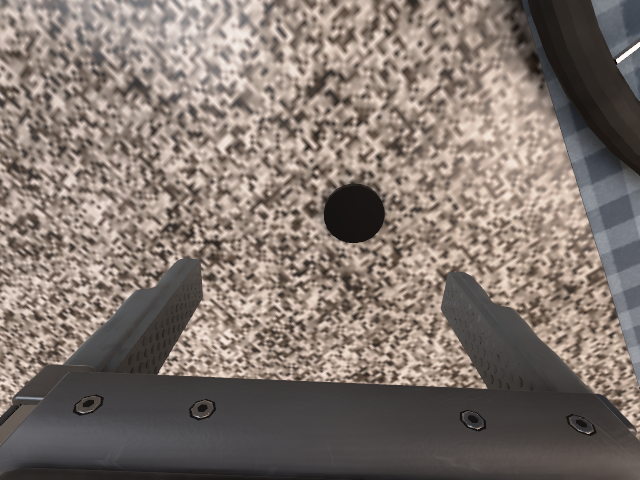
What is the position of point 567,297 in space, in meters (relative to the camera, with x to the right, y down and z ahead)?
(0.250, 0.058, 0.358)

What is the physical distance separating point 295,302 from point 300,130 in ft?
0.576

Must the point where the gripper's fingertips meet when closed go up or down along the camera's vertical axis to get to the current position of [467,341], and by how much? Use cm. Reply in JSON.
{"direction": "down", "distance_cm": 1.9}

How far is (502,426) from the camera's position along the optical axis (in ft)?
0.216

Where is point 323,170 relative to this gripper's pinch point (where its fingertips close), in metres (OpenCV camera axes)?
(0.001, -0.083, 0.155)

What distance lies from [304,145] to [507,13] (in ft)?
0.594

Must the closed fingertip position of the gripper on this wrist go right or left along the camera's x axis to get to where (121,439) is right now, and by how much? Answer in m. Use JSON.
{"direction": "left", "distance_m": 0.035}

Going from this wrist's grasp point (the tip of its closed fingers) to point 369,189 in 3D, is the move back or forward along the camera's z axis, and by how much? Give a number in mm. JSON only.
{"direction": "forward", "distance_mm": 152}

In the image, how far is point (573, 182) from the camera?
12.27 inches

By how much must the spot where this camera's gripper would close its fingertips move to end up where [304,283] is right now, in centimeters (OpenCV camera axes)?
(-1.8, 2.4, 20.3)

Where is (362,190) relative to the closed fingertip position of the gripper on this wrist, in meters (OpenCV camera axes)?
(0.036, -0.064, 0.152)

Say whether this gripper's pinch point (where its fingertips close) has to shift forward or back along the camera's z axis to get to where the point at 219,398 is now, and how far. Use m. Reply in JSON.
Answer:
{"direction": "back", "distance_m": 0.094}

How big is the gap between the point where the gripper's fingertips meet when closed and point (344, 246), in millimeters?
186

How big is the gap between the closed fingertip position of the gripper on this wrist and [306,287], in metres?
0.208

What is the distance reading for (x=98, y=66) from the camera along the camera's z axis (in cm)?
29.1

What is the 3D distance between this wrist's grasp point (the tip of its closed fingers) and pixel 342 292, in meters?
0.209

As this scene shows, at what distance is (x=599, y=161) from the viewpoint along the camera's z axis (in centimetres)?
30.2

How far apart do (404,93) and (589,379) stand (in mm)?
379

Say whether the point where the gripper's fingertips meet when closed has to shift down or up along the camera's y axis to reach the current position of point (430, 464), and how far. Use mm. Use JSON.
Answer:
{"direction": "down", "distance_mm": 16}

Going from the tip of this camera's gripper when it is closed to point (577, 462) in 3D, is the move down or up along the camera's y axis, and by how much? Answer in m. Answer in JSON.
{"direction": "down", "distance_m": 0.017}
